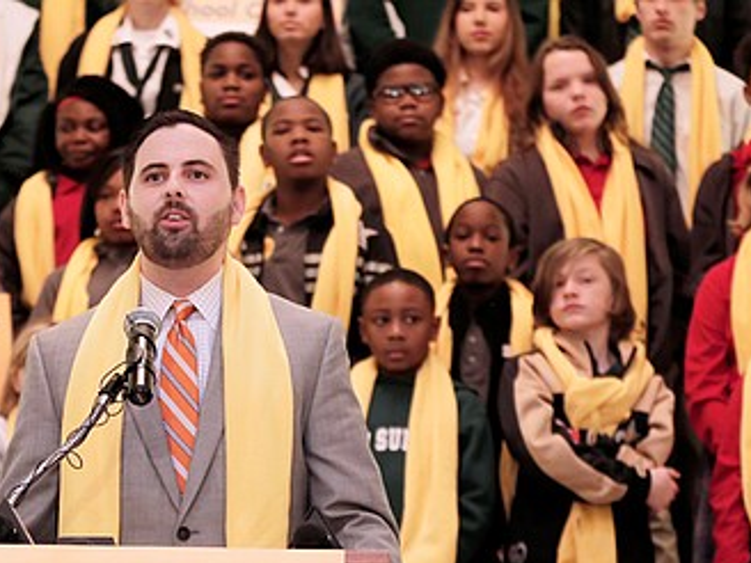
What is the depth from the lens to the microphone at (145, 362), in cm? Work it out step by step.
Edges: (143, 307), (143, 406)
Actual span parallel to the image plane ≈ 15.7 cm
Span in the image = 406 − 307 = 99 px
Focal length ≈ 2530 px
Depth = focal length × actual span / span in the image = 2530 × 15.7 / 99 = 401.2 cm
